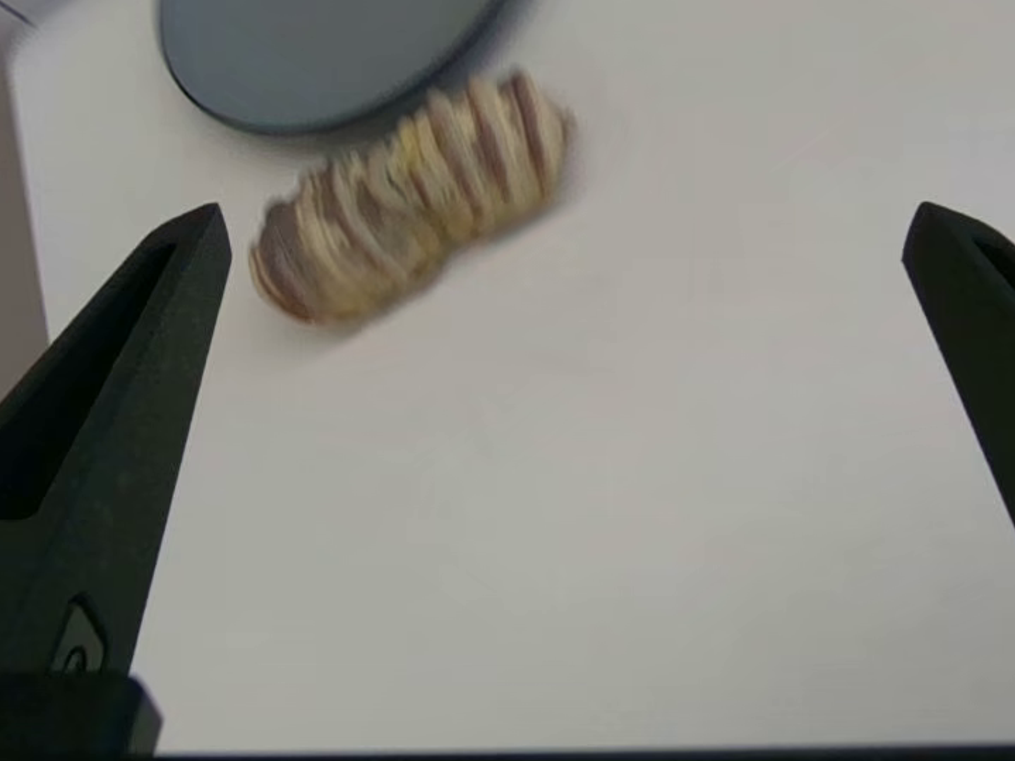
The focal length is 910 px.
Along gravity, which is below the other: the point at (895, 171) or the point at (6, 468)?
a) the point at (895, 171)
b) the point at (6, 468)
a
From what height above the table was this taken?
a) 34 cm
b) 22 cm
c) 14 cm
a
